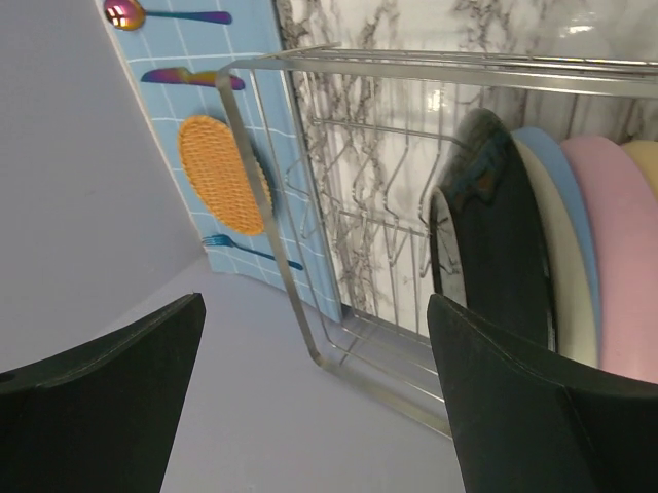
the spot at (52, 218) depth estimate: 58 cm
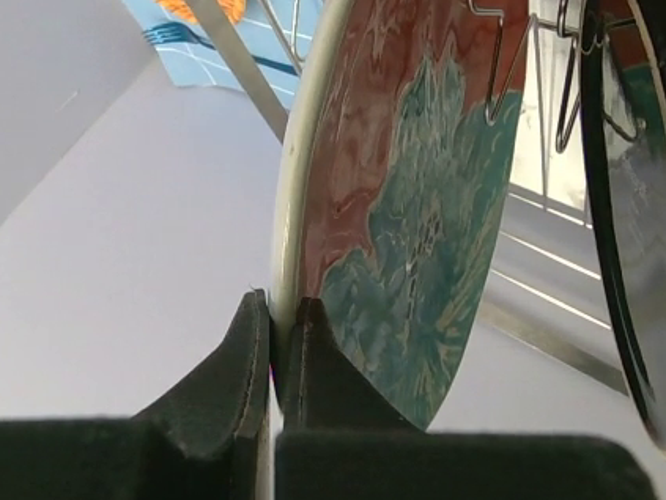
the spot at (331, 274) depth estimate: 14 cm
